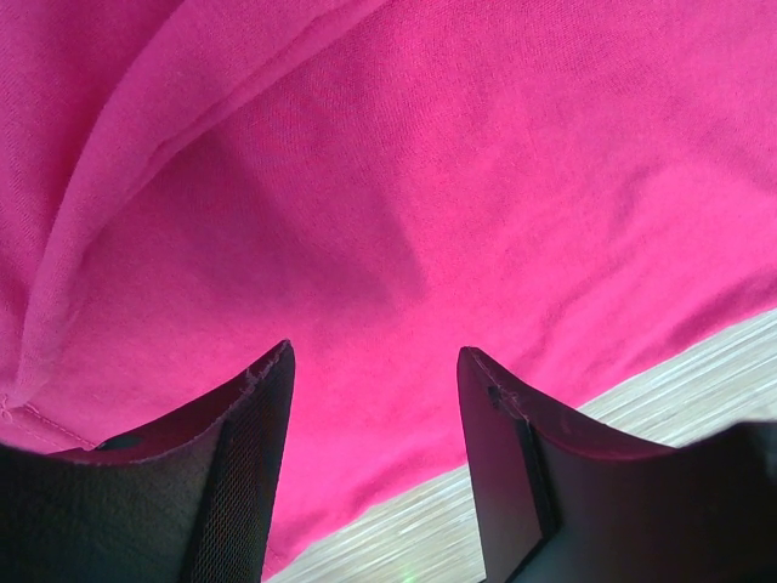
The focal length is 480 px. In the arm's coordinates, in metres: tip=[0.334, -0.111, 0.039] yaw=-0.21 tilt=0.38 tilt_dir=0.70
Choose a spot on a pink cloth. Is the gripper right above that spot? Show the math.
Pink cloth: pixel (384, 185)
Where the gripper would land: (361, 305)
Gap right in the picture: about 0.008 m
Gap up in the picture: about 0.045 m
Picture right, in the arm's axes = (cos(yaw), sin(yaw)) = (cos(-0.21), sin(-0.21)) = (0.978, -0.208)
Picture up, in the arm's axes = (-sin(yaw), cos(yaw)) = (0.208, 0.978)
Move = gap right * picture right + gap up * picture up = 0.008 * (0.978, -0.208) + 0.045 * (0.208, 0.978) = (0.017, 0.042) m
New position = tip + move = (0.334, -0.111) + (0.017, 0.042) = (0.351, -0.069) m
Length of the move = sqrt(0.017^2 + 0.042^2) = 0.045 m
Lined up (within 0.02 m)? 0.045 >= 0.02, so no
